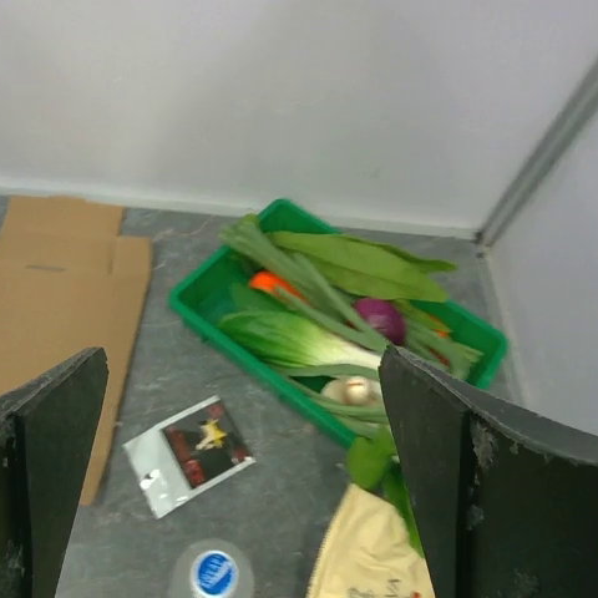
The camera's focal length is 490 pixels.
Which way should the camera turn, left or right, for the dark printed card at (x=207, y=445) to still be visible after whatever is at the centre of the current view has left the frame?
left
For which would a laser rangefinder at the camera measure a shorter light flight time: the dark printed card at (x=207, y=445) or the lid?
the lid
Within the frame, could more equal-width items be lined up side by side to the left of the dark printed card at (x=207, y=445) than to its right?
no
